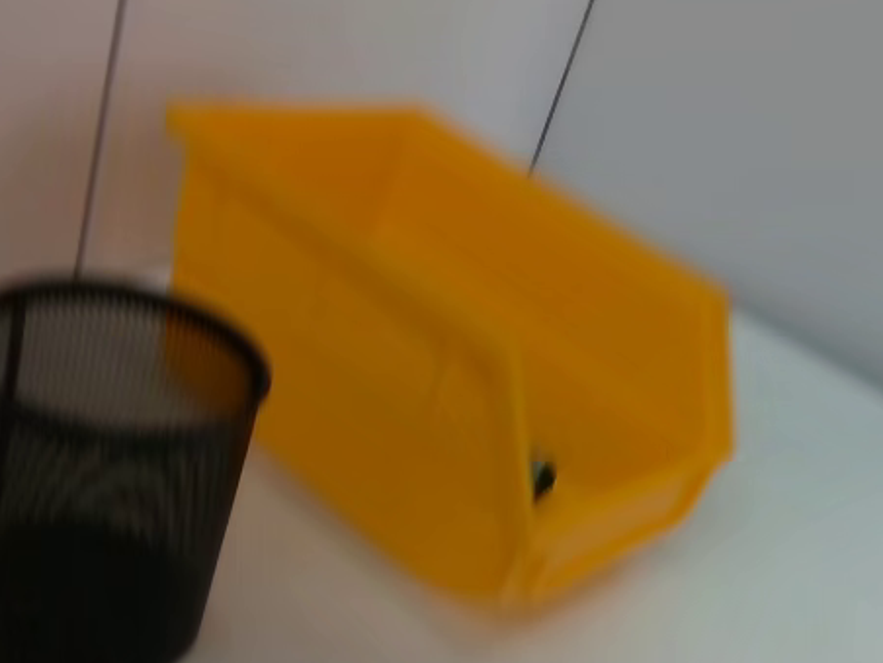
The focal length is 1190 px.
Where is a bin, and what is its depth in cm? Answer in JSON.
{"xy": [469, 333], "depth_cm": 38.6}
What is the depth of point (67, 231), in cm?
53.5
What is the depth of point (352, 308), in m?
0.424
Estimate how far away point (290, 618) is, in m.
0.415
